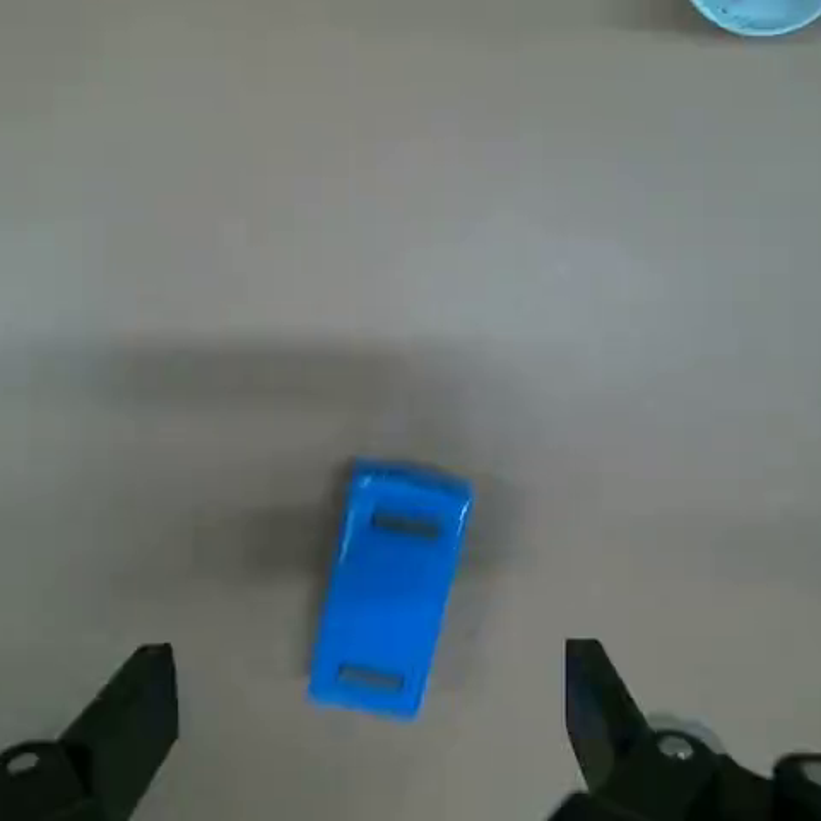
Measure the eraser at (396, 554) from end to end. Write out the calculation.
Actual size: about 11.4 cm
Endpoints: (361, 711), (416, 465)
Apparent size = sqrt((416 - 361)^2 + (711 - 465)^2) = 252 px
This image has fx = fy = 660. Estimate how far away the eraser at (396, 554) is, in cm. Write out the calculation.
Distance from the camera = focal length * actual size / apparent size = 660 * 11.4 / 252 = 29.9 cm
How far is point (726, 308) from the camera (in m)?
0.303
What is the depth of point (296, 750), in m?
0.332
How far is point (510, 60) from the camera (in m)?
0.292
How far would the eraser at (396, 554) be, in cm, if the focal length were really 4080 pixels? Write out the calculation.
Distance from the camera = focal length * actual size / apparent size = 4080 * 11.4 / 252 = 184.6 cm
